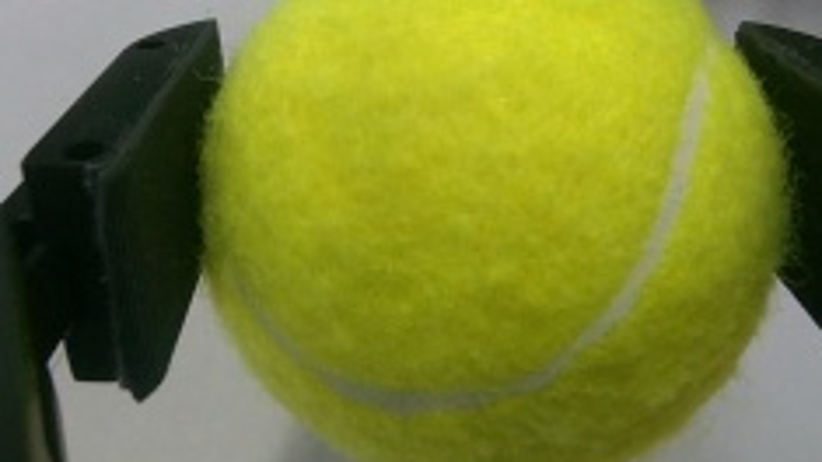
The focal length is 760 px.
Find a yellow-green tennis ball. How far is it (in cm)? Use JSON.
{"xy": [494, 194], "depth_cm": 7.5}
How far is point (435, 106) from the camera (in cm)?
7.7
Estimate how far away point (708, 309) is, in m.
0.079
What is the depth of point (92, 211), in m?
0.074
